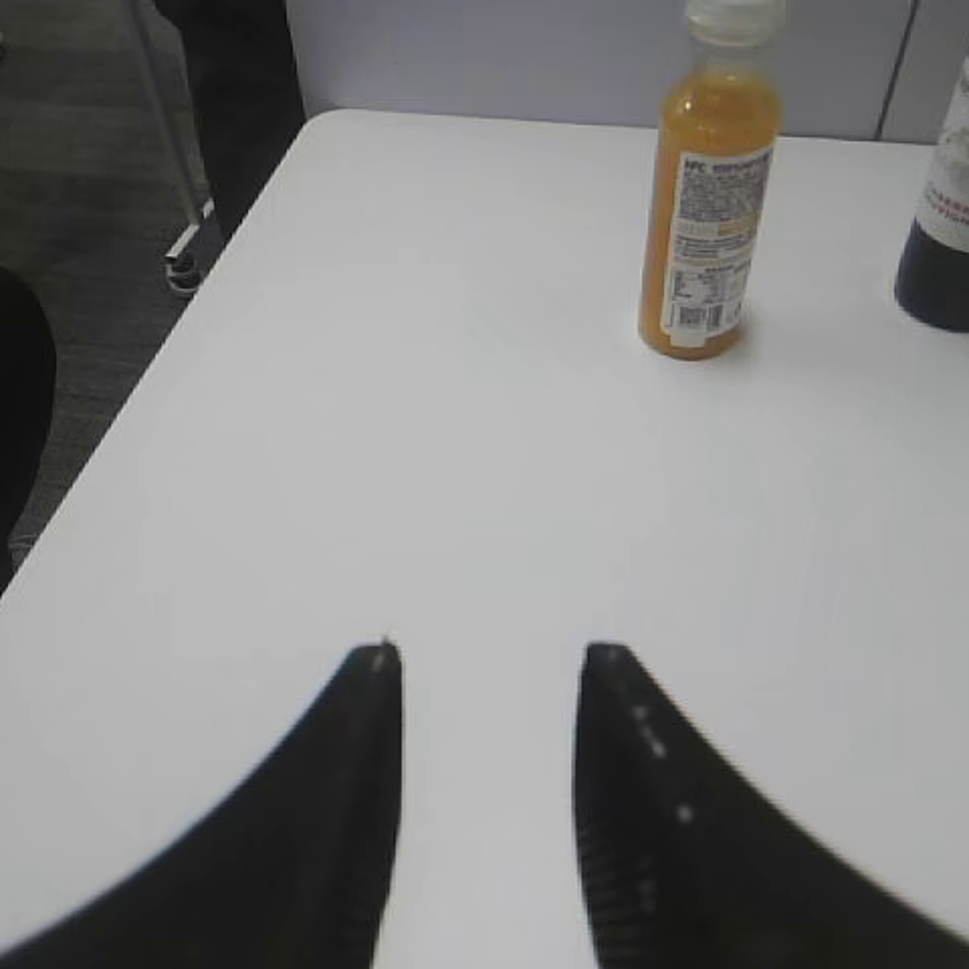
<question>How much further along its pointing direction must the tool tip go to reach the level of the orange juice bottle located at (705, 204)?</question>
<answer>Approx. 360 mm.</answer>
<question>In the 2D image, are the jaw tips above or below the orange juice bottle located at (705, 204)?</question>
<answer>Below.</answer>
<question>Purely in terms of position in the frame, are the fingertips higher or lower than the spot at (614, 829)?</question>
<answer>Higher.</answer>
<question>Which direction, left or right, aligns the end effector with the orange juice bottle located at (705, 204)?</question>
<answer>Right.</answer>
